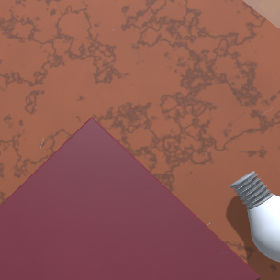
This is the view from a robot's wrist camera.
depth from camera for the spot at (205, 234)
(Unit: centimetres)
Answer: 16.2 cm
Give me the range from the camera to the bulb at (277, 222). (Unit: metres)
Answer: 0.196 m
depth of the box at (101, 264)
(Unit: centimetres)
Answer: 15.6 cm
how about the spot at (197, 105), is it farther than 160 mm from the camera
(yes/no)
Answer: yes
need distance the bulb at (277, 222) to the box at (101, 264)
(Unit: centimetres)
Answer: 8.6 cm
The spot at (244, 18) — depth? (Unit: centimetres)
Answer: 24.6 cm
